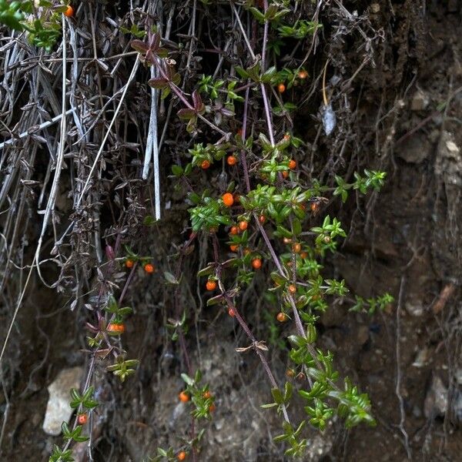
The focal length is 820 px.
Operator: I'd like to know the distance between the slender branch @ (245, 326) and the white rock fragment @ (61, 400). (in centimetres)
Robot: 15.4 centimeters.
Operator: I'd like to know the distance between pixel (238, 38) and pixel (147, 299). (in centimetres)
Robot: 15.2 centimeters.
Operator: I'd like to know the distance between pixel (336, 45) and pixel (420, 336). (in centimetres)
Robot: 17.2 centimeters.
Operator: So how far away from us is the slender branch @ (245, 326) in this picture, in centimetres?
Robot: 33.8 centimeters.
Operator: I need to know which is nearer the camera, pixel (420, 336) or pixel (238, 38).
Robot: Pixel (238, 38).
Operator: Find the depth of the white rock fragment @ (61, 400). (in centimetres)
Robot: 44.5 centimeters.
